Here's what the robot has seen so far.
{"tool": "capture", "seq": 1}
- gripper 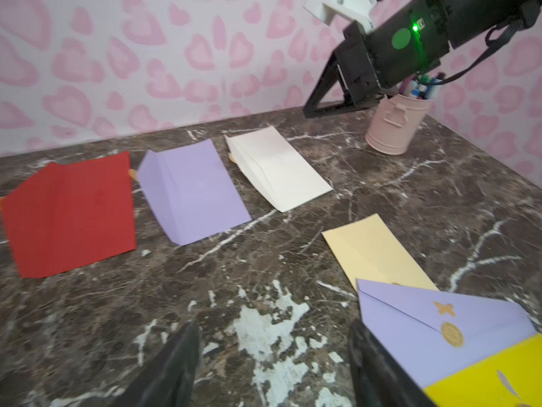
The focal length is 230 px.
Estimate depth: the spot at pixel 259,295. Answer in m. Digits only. 0.290
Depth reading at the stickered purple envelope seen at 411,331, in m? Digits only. 0.271
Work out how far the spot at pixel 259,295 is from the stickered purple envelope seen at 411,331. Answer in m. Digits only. 0.187
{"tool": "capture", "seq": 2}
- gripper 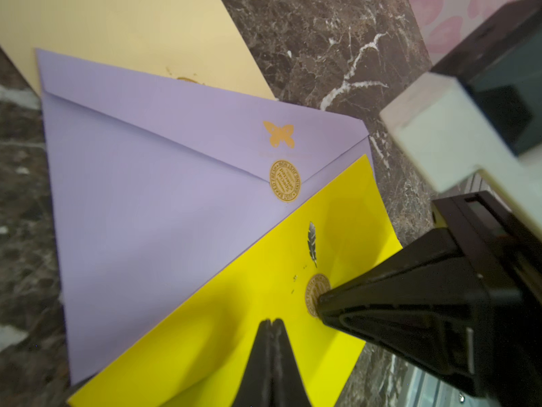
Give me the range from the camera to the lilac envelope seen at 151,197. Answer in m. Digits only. 0.095
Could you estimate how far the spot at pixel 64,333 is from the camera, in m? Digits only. 0.077
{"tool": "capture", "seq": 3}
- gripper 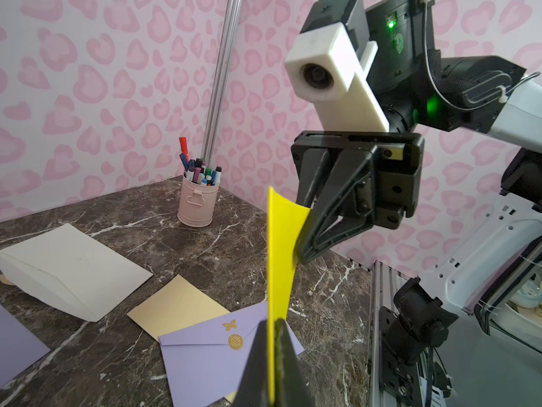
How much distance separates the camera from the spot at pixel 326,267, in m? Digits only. 0.632
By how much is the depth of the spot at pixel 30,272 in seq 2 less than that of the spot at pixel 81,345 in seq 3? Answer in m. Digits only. 0.236
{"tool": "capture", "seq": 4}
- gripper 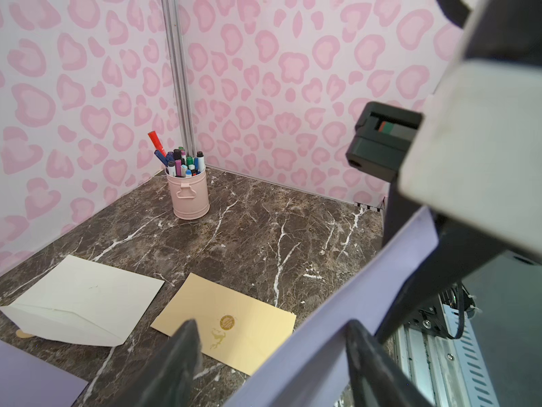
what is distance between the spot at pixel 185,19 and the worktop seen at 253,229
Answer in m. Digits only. 0.620
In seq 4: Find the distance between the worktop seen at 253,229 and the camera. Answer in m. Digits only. 0.572
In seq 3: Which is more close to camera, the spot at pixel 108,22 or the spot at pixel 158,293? spot at pixel 158,293
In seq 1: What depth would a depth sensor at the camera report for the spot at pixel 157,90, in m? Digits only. 0.474
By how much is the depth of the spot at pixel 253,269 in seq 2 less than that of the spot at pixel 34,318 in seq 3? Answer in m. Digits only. 0.198
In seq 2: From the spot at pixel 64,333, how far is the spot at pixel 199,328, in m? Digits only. 0.047
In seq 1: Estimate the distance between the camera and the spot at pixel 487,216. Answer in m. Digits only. 0.400
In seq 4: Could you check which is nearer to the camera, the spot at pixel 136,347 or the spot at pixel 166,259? spot at pixel 136,347
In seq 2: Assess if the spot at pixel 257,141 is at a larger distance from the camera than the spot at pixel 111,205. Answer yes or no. yes
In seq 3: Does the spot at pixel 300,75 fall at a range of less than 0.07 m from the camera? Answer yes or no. no
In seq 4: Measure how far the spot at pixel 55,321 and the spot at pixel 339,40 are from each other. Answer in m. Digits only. 0.800
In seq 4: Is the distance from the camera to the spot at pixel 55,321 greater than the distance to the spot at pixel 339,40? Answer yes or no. no
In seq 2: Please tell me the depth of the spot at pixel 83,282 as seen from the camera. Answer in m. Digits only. 0.081
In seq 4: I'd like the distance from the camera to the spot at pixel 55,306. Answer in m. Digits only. 0.388
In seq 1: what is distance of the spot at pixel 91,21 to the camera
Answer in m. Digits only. 0.371
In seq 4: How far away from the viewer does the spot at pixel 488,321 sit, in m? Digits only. 0.427
